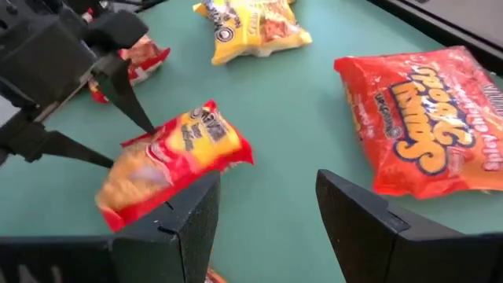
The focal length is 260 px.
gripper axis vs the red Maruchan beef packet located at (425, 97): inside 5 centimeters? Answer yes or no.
No
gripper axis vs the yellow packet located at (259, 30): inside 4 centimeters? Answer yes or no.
No
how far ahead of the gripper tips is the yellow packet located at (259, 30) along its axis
Roughly 24.2 centimeters
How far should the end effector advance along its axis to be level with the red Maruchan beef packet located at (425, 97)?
Roughly 9.9 centimeters
